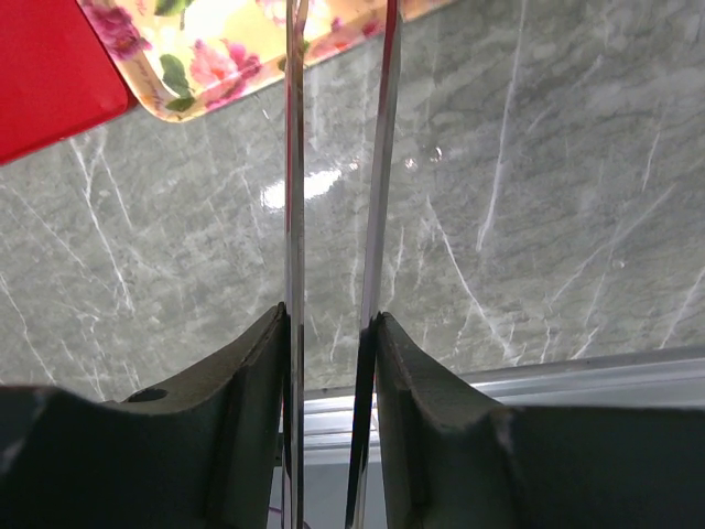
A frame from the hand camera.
Suppose a toy car drives from the red lid at (62, 87) straight to the photo's left side. Does it have to cross the middle of the photo?
Options: yes | no
no
Which way should the wrist camera pan, left or right, to bring the cream floral tray at (190, 55) to the middle of the image?
Options: left | right
left
